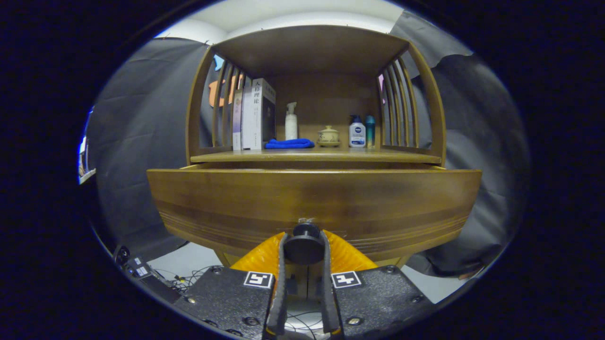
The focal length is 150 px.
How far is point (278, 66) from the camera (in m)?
0.421
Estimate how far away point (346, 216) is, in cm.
13.6
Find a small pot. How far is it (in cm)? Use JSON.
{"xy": [328, 133], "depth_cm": 48.2}
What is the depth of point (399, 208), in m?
0.132
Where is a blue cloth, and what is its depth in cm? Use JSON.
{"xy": [301, 143], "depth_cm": 43.3}
